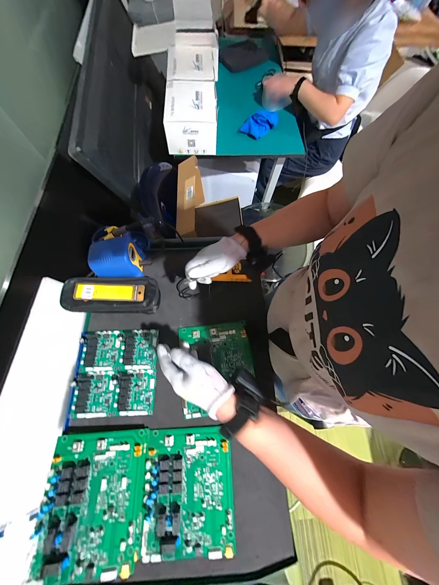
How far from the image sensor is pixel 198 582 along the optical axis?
0.359 meters

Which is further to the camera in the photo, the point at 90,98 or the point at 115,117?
the point at 115,117

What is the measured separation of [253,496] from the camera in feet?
1.348

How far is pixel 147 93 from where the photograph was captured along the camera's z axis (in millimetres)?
1135

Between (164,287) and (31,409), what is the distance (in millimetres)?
653

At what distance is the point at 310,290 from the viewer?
27.3 centimetres

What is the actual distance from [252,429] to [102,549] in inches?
14.15

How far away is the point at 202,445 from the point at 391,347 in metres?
0.413

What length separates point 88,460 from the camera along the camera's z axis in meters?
0.395

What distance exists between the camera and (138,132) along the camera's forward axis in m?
1.171

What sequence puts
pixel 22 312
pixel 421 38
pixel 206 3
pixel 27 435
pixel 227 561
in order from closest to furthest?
pixel 227 561
pixel 27 435
pixel 22 312
pixel 206 3
pixel 421 38

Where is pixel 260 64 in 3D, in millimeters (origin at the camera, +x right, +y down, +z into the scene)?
(218, -1209, 1069)

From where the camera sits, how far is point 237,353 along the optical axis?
0.497 meters

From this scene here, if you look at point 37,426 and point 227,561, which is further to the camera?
point 37,426

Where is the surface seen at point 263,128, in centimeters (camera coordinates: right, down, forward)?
(19.7, -73.1, 90.1)

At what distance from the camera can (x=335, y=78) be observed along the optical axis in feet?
2.690

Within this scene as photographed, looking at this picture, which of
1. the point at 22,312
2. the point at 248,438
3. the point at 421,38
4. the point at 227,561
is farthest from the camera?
the point at 421,38

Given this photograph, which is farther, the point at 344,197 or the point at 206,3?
the point at 206,3

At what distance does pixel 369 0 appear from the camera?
0.731 metres

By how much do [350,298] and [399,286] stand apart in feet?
0.142

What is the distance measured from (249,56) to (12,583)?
2150mm

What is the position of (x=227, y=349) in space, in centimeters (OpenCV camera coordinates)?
(2.0, 14.2, 50.2)

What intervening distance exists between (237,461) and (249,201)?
124.7 cm
